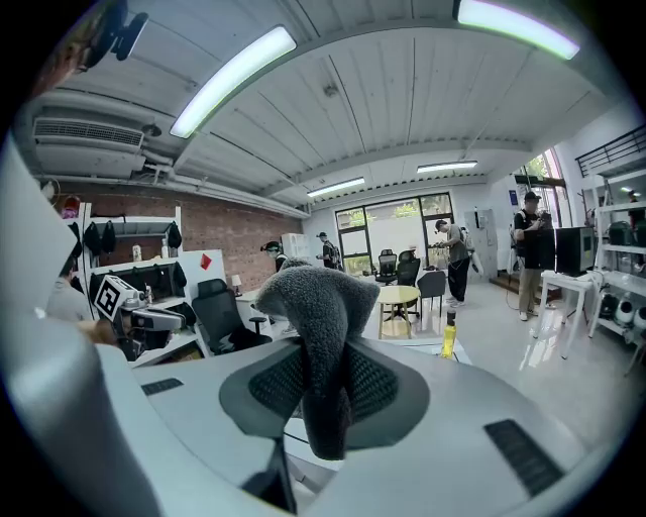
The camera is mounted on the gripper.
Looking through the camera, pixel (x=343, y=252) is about 5.2m away.
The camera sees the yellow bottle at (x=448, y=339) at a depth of 0.5m.
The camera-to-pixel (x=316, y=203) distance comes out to 4.9m.
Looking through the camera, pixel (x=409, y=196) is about 4.1m away.
